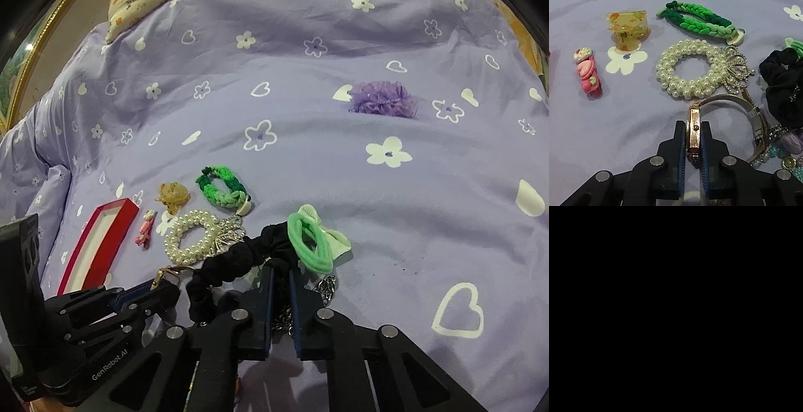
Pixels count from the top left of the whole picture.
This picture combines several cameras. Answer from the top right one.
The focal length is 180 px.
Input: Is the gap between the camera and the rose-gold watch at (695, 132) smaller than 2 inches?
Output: No.
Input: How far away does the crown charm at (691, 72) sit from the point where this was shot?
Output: 6.0 inches from the camera.
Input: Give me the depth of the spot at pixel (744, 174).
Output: It's roughly 2.7 inches from the lens.
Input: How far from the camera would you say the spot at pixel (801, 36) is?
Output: 6.8 inches.
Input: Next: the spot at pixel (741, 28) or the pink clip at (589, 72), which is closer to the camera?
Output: The pink clip at (589, 72), it seems.
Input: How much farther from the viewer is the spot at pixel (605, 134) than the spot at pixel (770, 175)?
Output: The gap is 2.5 inches.
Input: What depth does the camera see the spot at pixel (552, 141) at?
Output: About 4.9 inches from the camera.
